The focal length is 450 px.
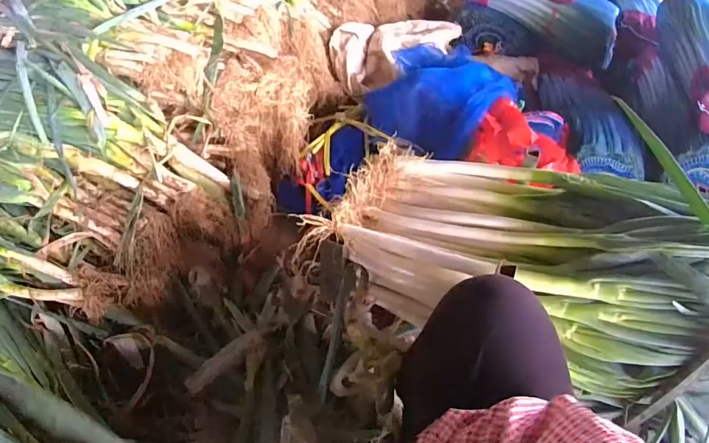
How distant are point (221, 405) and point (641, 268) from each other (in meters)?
0.716

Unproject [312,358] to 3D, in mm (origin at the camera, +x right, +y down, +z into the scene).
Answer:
(-72, 263, 835)

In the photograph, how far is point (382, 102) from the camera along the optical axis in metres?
1.158

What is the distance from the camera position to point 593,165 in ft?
3.358

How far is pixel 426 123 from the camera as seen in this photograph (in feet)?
3.551

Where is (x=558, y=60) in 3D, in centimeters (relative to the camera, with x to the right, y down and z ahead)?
(76.3, -54.4, 144.9)

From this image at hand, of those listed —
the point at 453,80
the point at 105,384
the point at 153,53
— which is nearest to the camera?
the point at 105,384

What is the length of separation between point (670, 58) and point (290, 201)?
1203 millimetres

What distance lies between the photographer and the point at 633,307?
54.3 cm

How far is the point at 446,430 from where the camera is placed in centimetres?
41.8

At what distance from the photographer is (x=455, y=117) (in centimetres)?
103.5

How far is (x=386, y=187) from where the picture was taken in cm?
78.9

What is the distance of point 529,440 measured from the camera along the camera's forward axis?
0.337 m

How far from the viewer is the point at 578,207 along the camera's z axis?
661 millimetres

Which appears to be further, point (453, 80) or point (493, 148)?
point (453, 80)

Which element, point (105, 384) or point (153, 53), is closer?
point (105, 384)

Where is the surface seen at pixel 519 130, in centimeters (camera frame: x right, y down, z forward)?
(37.8, -19.1, 96.0)

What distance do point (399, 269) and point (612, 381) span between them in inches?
15.99

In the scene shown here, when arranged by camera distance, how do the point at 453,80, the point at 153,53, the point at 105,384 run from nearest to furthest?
the point at 105,384
the point at 153,53
the point at 453,80

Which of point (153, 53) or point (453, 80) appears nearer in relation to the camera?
point (153, 53)

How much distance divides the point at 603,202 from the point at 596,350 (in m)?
0.224

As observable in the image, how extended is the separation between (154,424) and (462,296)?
1.934ft

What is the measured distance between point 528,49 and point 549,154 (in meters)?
0.619
